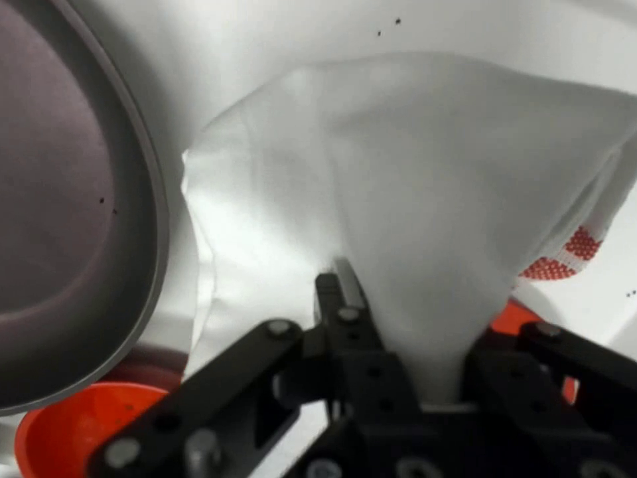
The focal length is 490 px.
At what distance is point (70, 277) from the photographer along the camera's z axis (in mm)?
309

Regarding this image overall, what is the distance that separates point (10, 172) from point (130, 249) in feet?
0.27

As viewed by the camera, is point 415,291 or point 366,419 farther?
point 415,291

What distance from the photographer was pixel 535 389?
96mm

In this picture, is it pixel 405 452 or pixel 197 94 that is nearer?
pixel 405 452

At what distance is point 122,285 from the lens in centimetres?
29.3

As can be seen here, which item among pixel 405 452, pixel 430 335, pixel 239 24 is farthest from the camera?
pixel 239 24

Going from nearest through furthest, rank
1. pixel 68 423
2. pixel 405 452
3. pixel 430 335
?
pixel 405 452, pixel 430 335, pixel 68 423

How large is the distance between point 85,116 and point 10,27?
0.178 ft

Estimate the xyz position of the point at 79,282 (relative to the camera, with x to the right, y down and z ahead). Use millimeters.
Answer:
(-156, 28, 308)

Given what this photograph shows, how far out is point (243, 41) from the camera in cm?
25.9

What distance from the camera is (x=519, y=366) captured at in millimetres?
104

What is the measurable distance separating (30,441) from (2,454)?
104 mm

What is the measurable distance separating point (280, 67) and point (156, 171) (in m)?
0.09

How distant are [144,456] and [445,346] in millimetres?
72

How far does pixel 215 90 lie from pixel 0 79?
0.375 feet

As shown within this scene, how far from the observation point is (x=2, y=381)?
306 mm

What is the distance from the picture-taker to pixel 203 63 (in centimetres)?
26.2

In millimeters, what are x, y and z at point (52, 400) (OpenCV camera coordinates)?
(-168, 102, 296)

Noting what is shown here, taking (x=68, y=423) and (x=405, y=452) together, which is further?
(x=68, y=423)

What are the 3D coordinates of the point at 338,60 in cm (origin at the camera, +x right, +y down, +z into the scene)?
(1.1, -9.8, 26.8)

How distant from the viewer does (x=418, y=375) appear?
0.12 meters

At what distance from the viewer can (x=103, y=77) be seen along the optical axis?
0.825 feet
